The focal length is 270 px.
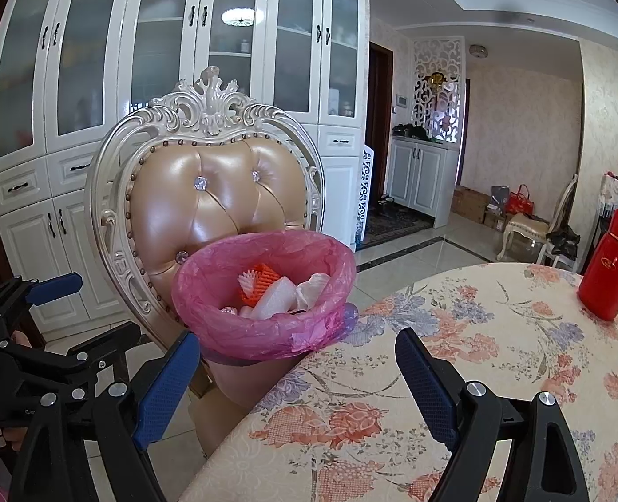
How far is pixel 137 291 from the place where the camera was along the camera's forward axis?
1.274 feet

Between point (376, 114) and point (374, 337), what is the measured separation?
3.324m

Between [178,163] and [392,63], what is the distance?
338.1cm

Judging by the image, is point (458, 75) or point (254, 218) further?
point (458, 75)

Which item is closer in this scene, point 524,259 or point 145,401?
point 145,401

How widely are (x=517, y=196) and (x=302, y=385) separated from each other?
4.013 metres

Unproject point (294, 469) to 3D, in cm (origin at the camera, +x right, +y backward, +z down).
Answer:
(-1.0, -16.7, 17.3)

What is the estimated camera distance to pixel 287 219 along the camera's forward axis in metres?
0.603

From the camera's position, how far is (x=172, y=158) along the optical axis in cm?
40.8

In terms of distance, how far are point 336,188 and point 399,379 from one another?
1.738m

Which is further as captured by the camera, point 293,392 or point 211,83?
point 211,83

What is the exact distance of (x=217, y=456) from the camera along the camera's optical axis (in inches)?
6.70

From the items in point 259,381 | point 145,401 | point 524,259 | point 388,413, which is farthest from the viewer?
point 524,259

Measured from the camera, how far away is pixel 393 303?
0.384m

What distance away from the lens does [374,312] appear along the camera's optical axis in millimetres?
365

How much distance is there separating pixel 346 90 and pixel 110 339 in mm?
1915

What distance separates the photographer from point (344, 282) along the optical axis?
1.063 ft

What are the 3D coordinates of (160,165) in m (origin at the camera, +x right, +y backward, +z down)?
(-0.246, -0.393, -0.145)

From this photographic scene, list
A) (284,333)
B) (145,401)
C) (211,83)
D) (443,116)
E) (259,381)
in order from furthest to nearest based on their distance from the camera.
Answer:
(443,116) > (211,83) > (259,381) > (284,333) > (145,401)

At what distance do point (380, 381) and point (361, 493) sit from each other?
12.5 cm

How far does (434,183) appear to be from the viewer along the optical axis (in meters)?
2.894

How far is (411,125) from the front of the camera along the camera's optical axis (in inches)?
121.23

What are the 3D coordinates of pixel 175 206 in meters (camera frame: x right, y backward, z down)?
(-0.216, -0.406, -0.075)
